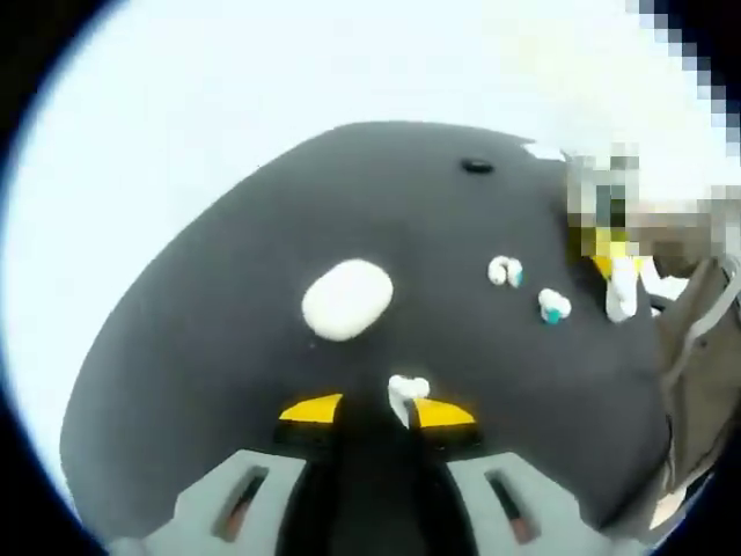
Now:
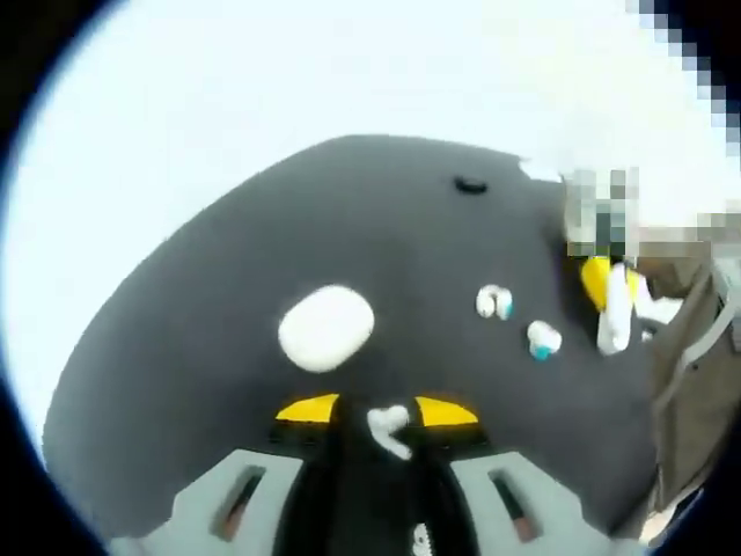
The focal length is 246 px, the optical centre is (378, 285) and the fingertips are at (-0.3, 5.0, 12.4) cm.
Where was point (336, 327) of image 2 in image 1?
[355, 297]
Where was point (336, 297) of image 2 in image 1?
[355, 269]
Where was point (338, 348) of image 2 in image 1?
[358, 316]
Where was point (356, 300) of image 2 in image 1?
[374, 271]
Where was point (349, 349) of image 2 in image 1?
[368, 317]
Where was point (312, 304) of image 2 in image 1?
[332, 277]
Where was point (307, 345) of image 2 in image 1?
[329, 315]
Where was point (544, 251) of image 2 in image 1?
[550, 225]
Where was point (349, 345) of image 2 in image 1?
[369, 313]
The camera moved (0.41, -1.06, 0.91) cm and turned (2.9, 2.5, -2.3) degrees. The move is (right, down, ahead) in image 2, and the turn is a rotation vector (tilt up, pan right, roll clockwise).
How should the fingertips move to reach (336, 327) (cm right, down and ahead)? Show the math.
Match in image 1: (355, 297)
Lens distortion: small
Without the rotation = (355, 297) rotated by (-2.9, -2.5, 2.3) degrees = (343, 308)
Shift in y = 308 − 327 = -19 px
Pixels from centre = 308 − 285 = 23 px
Depth = (focal length × move down − pixels from centre × move ahead) ÷ shift = (246 × (-1.06) − 23 × 0.91) ÷ (-19) = (-260.76 − 20.93) ÷ (-19) = -281.69 ÷ (-19) = 14.8 cm
Right of the camera = (x − centre x) × depth ÷ focal length = (336 − 378) × 14.8 ÷ 246 = -2.5 cm
Down from the camera = (y − centre y) × depth ÷ focal length = (327 − 285) × 14.8 ÷ 246 = 2.5 cm
From the fingertips = (right, down, depth) − fingertips = (-2.5, 2.5, 14.8) − (-0.3, 5.0, 12.4) = (-2.2, -2.5, 2.4) cm
Would the fingertips close on that exact spot? no
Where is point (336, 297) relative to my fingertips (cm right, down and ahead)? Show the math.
Match in image 1: (355, 269)
Lens distortion: small
Without the rotation = (355, 269) rotated by (-2.9, -2.5, 2.3) degrees = (345, 280)
Shift in y = 280 − 297 = -17 px
Pixels from centre = 280 − 285 = -5 px
Depth = (focal length × move down − pixels from centre × move ahead) ÷ shift = (246 × (-1.06) − (-5) × 0.91) ÷ (-17) = (-260.76 − (-4.55)) ÷ (-17) = -256.21 ÷ (-17) = 15.1 cm
Right of the camera = (x − centre x) × depth ÷ focal length = (336 − 378) × 15.1 ÷ 246 = -2.6 cm
Down from the camera = (y − centre y) × depth ÷ focal length = (297 − 285) × 15.1 ÷ 246 = 0.7 cm
From the fingertips = (right, down, depth) − fingertips = (-2.6, 0.7, 15.1) − (-0.3, 5.0, 12.4) = (-2.3, -4.3, 2.7) cm
Would the fingertips close on that exact spot? no
